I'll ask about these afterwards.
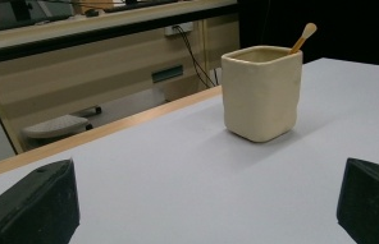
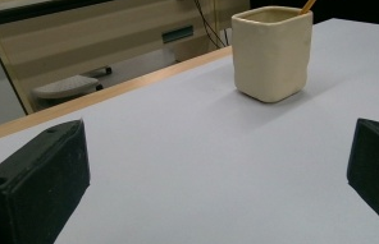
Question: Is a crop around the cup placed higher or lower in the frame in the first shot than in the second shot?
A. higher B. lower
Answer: B. lower

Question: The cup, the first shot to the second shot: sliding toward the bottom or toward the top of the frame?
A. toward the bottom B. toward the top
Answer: B. toward the top

